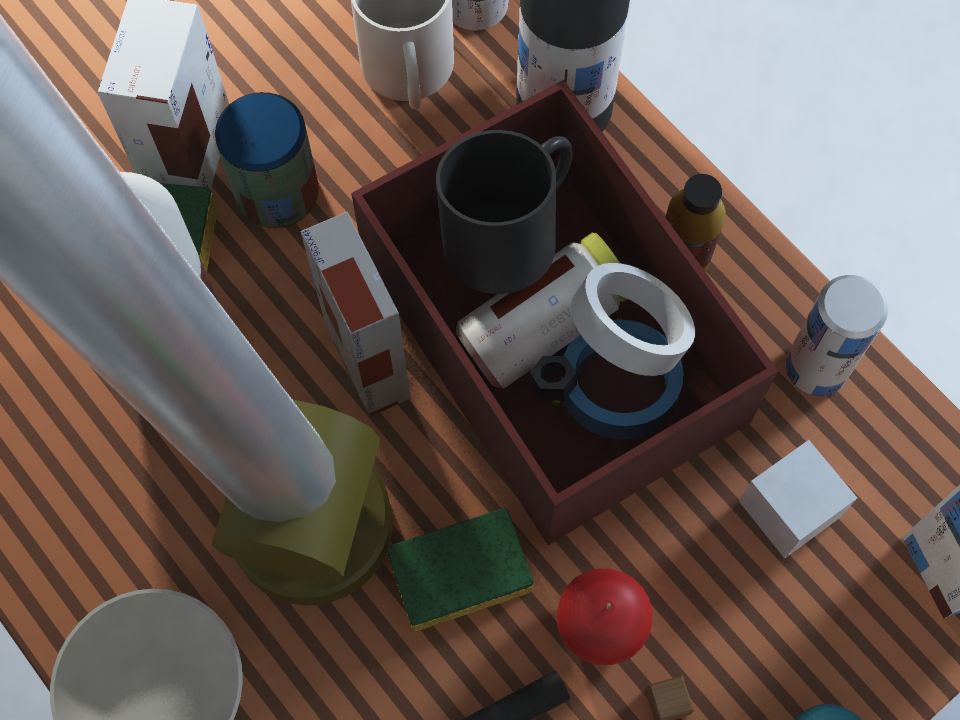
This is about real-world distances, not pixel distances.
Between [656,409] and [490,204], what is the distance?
0.22 metres

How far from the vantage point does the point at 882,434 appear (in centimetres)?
118.4

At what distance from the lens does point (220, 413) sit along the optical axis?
32.88 inches

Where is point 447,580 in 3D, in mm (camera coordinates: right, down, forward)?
(-25, 171, 1110)

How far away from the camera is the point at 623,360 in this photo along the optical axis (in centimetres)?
106.5

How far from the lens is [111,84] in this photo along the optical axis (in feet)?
3.66

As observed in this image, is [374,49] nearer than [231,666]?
No

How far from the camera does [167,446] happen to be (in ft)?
3.88

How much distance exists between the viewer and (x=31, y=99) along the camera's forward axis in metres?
0.58

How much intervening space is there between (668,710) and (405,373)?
33.0 cm

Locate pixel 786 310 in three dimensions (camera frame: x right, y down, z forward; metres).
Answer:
(0.263, -0.042, 1.225)

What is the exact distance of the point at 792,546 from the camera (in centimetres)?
111.4

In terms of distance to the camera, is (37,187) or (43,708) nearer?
(37,187)

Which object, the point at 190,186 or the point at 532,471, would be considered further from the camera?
the point at 190,186

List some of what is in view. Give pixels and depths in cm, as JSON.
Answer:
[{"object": "nut", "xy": [550, 368], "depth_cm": 115.2}]

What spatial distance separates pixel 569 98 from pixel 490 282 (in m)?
0.17

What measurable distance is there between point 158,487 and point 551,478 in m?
0.32

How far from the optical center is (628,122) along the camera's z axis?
1.29 metres
